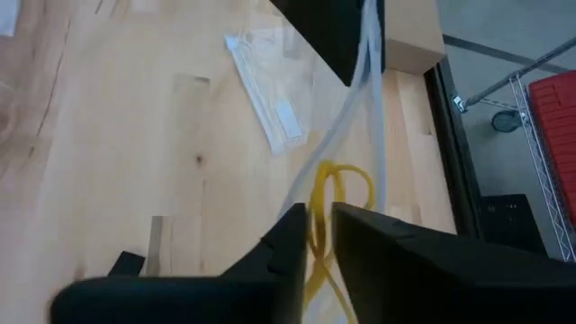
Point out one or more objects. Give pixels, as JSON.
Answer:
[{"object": "yellow band", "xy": [320, 202]}]

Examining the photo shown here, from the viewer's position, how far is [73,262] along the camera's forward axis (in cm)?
23.7

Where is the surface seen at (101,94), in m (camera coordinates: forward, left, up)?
(0.286, 0.187, 0.069)

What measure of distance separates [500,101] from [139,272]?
5.096 ft

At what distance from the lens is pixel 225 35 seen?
0.35 metres

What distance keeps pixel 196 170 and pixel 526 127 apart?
1.26m

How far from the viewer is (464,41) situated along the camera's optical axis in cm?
175.4

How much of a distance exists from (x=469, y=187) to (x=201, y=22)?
1.301 ft

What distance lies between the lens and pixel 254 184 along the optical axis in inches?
12.06

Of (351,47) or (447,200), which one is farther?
(447,200)

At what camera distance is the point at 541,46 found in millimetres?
2019

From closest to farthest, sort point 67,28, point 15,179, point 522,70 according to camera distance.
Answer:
point 15,179 → point 67,28 → point 522,70

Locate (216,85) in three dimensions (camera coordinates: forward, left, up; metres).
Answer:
(0.328, 0.083, 0.089)

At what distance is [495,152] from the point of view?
1501 mm

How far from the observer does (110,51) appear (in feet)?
0.99

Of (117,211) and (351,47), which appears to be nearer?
(351,47)

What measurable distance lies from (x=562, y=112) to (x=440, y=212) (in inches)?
39.76

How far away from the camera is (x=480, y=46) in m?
1.79
